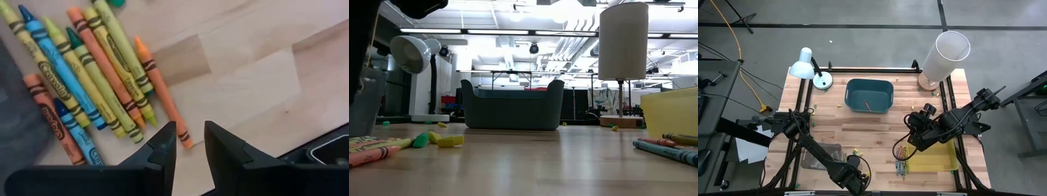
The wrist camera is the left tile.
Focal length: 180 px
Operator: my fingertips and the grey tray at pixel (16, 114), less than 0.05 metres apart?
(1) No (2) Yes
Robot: (1) No
